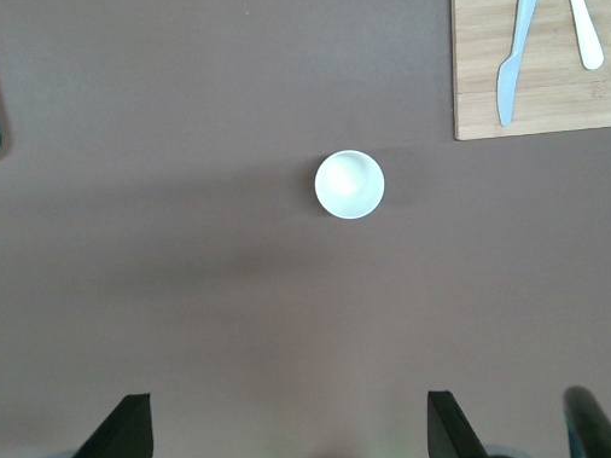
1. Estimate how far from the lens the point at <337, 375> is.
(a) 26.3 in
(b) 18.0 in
a
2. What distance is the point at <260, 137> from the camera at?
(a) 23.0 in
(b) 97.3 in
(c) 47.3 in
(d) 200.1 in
a
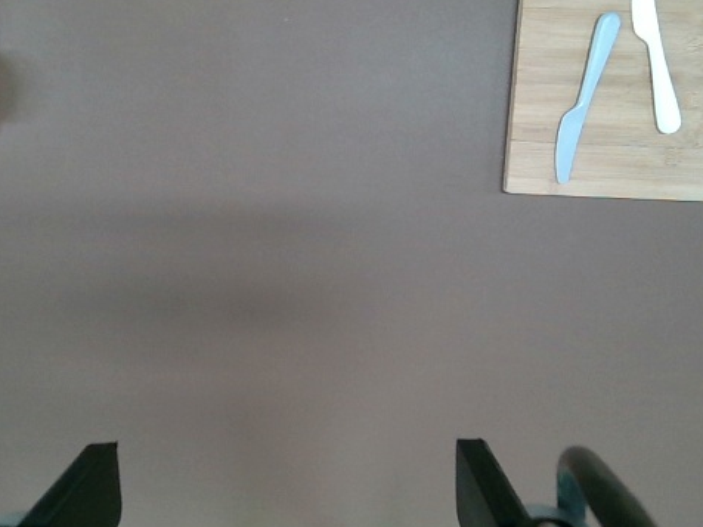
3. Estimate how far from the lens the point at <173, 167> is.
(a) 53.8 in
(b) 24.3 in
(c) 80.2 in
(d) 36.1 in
b
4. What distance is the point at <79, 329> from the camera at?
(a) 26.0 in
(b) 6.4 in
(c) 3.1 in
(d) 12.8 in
a
